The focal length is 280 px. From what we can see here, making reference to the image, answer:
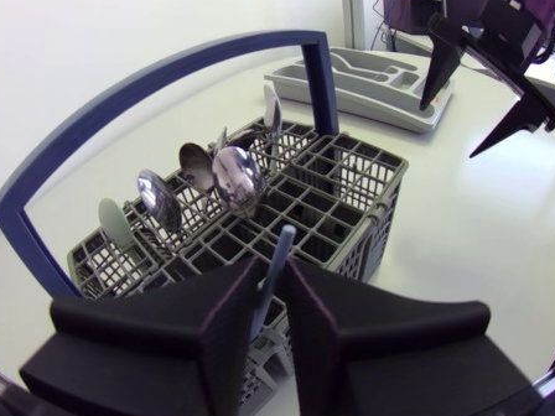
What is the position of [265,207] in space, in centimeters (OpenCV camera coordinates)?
(-0.7, 0.0, 16.7)

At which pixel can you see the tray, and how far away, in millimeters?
[368, 81], 484 millimeters

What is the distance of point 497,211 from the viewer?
0.280 meters

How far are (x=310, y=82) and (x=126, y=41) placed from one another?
55.9 centimetres

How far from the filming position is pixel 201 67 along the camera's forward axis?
10.9 centimetres

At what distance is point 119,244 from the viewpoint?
15.8 centimetres

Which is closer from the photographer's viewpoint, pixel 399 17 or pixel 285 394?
pixel 285 394

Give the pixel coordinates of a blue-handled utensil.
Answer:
(280, 248)

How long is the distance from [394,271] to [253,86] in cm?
57.3

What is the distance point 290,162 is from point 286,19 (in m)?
0.921

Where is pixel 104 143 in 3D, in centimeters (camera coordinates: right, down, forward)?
(-40.0, -14.6, 54.9)

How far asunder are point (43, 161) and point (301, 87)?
503 mm

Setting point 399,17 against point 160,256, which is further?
point 399,17

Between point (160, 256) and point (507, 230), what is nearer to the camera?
point (160, 256)

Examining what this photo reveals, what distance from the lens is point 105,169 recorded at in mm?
470

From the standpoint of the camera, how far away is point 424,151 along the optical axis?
1.260 ft

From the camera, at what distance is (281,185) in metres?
0.184

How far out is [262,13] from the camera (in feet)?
2.484

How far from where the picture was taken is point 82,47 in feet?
1.360
